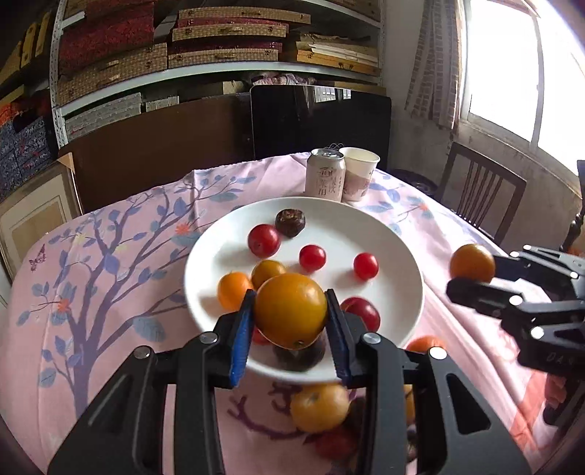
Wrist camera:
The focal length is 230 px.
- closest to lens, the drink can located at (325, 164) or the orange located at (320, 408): orange
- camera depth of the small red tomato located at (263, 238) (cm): 25
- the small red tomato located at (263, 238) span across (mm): 37
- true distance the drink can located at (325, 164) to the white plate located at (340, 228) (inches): 4
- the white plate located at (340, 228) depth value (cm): 31
